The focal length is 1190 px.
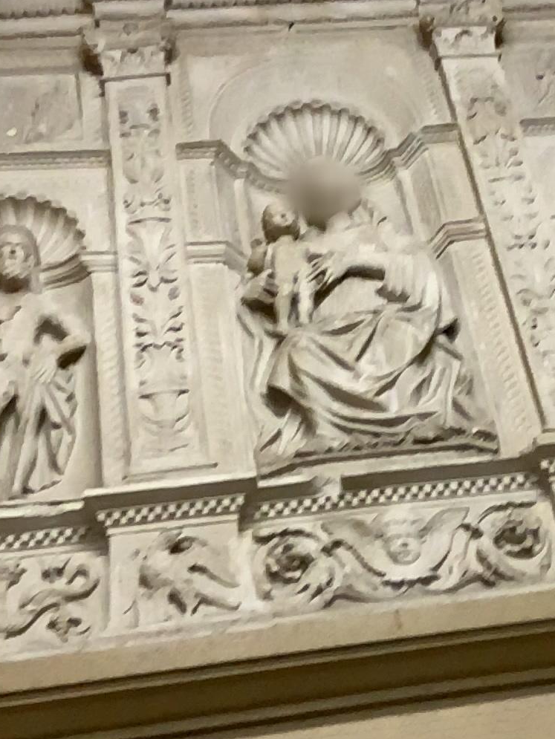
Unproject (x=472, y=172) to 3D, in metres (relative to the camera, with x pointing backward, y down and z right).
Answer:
(-2.61, -0.43, 0.43)

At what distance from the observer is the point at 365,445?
218cm

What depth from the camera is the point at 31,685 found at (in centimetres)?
177

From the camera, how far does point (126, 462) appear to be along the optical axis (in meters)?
2.18

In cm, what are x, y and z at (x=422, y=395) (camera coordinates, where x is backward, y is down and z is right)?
(-226, 5, 28)

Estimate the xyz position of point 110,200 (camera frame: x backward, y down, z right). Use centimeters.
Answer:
(-258, -36, -35)

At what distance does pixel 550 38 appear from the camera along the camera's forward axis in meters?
2.95

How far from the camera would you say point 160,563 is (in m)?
2.02

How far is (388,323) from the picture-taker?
7.77ft

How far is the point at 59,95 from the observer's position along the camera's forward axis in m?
2.80

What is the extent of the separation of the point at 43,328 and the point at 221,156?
23.7 inches

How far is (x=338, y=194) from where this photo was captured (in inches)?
103

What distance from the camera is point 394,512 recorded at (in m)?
2.08
